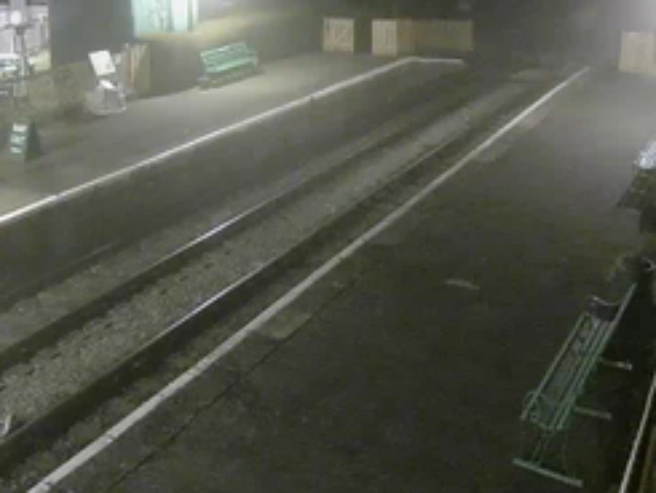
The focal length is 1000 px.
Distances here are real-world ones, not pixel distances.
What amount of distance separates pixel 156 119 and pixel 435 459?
15.3 metres

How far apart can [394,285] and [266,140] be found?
9720mm

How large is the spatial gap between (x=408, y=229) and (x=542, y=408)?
678 cm

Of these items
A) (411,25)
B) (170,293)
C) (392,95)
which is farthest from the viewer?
(411,25)

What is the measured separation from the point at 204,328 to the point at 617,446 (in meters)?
5.11

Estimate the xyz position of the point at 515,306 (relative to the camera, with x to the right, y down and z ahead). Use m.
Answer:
(2.32, 0.73, 12.78)

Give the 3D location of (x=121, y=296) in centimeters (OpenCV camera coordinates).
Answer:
(-277, 66, 1330)

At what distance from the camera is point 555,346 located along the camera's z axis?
11.6 m

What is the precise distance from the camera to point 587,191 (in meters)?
18.3

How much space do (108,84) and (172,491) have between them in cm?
1737

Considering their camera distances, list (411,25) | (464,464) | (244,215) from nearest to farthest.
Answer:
(464,464), (244,215), (411,25)

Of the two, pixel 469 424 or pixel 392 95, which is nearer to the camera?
pixel 469 424

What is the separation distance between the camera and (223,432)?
944cm

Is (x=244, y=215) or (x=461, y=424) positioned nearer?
(x=461, y=424)

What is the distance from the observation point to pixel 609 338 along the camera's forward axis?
1022 centimetres

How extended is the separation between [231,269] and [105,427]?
16.1ft

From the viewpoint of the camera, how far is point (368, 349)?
11407 mm

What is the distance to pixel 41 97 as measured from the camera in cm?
2216

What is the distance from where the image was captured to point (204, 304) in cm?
1275

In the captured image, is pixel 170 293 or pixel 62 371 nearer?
pixel 62 371

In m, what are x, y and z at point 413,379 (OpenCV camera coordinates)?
(0.88, 1.38, 10.74)

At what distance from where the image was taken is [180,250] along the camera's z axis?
14.9 m

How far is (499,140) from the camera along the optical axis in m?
22.2
